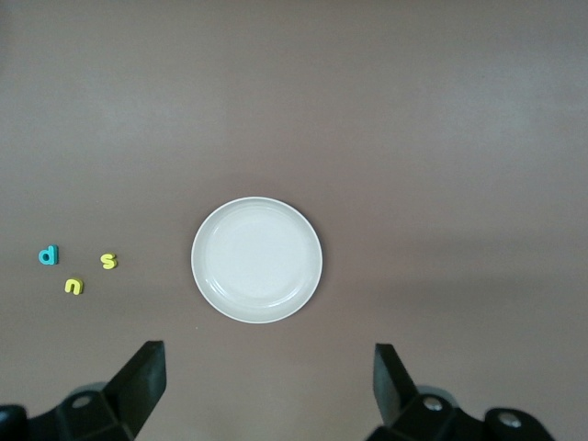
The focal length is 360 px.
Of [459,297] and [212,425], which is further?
[212,425]

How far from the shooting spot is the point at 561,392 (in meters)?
0.591

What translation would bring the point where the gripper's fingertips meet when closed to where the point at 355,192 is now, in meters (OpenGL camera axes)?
(0.100, 0.105, -0.380)

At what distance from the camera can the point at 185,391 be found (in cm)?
60.4

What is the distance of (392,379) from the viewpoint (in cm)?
11.9

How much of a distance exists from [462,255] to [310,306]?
253 millimetres

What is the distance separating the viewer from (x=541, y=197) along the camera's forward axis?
1.772 feet

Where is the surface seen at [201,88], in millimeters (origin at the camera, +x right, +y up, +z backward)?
(-139, 197, -522)

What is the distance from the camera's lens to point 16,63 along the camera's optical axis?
1.708 ft

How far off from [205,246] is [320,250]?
6.94 inches

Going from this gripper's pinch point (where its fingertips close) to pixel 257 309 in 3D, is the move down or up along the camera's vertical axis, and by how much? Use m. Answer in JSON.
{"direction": "down", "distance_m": 0.079}

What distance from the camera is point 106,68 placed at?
20.45 inches

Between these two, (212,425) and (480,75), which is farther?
(212,425)

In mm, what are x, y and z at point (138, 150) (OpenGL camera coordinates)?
(-240, 109, -538)

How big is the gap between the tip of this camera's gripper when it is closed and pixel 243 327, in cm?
44.1

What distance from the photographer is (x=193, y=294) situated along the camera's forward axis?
0.575 m

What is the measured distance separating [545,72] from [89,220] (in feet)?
2.369

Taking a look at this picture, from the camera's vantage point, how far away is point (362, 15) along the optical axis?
503 millimetres

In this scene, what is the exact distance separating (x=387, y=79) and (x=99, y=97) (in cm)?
42.7

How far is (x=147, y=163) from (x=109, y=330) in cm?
28.7

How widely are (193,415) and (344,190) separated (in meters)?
0.464

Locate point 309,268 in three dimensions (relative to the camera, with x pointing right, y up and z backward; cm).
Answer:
(2.0, -7.2, -55.2)

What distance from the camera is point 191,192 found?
1.797 ft

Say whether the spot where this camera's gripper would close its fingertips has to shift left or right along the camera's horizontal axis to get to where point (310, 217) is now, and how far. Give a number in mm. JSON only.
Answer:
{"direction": "right", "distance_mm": 33}
